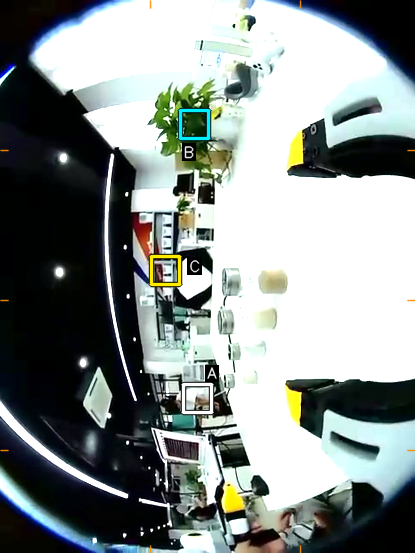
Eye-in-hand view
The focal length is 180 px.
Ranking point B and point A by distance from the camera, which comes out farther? point A
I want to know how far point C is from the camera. 509 centimeters
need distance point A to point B 258 centimeters
